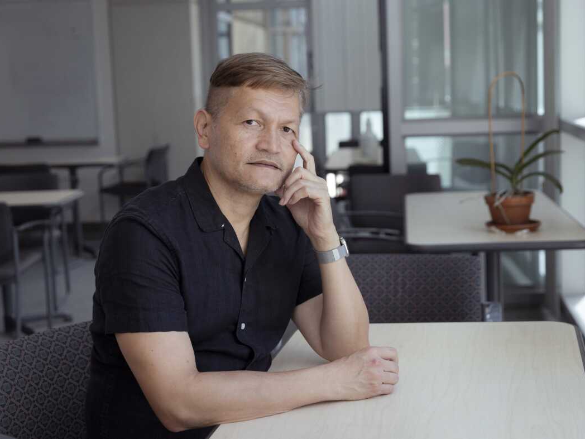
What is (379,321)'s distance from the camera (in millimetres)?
2183

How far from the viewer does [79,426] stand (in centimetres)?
151

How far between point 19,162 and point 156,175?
1839mm

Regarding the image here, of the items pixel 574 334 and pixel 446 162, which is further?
pixel 446 162

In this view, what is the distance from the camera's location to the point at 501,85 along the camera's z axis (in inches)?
170

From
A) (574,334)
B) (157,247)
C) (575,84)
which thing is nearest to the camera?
(157,247)

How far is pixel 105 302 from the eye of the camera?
4.39ft

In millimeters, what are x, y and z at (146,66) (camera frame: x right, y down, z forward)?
(-1527, -1597, 8271)

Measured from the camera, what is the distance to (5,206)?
148 inches

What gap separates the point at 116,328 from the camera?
1.30m

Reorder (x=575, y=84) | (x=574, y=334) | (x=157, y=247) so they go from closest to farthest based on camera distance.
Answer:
(x=157, y=247)
(x=574, y=334)
(x=575, y=84)

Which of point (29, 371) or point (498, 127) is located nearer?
point (29, 371)

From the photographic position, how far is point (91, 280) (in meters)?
5.87

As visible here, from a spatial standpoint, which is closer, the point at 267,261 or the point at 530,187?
the point at 267,261

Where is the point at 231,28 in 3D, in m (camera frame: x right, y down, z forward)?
(-0.70, -2.19, 9.07)

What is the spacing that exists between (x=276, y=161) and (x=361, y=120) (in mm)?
7520

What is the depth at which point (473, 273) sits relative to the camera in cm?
211

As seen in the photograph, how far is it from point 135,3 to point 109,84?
2.91 ft

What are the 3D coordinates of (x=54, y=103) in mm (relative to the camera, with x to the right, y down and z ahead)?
(-2499, -1224, 8321)

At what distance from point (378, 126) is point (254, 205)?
779cm

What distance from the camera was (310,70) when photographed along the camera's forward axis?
29.2 ft

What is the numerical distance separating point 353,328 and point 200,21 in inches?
299

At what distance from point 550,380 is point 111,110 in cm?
750
